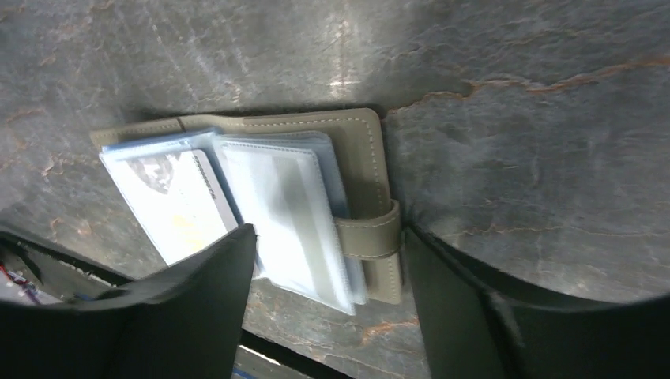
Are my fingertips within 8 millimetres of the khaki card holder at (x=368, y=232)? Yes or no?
No.
